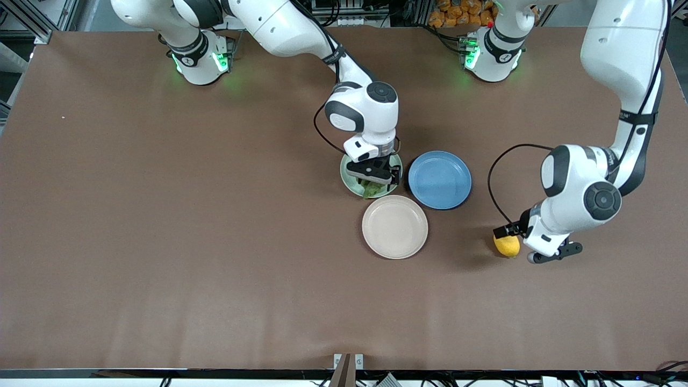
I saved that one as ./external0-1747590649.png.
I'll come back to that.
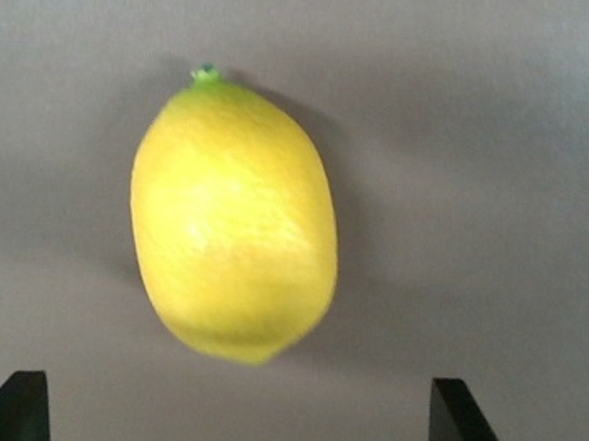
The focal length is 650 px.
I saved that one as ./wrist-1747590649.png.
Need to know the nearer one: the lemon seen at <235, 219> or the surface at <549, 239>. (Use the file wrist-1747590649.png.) the lemon seen at <235, 219>
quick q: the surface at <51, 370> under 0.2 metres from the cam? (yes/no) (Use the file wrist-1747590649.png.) no
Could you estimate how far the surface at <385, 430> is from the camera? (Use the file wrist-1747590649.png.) 0.269 metres
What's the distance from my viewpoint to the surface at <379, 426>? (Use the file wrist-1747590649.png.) 0.268 metres
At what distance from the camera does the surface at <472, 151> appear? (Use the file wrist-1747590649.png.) 0.234 metres
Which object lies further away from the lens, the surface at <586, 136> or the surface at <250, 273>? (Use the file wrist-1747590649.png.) the surface at <586, 136>
